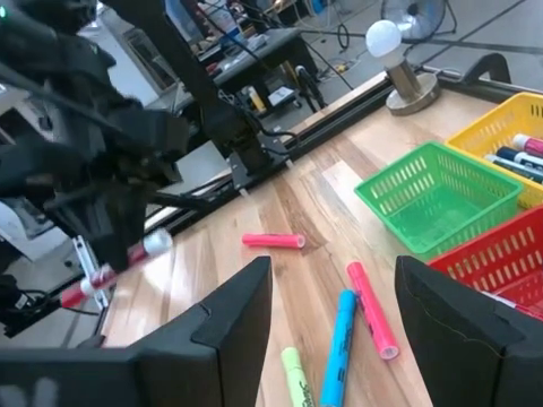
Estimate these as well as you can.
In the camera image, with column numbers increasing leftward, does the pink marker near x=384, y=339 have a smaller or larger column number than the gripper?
Smaller.
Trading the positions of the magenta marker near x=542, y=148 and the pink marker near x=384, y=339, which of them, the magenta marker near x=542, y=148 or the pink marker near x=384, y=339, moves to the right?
The pink marker.
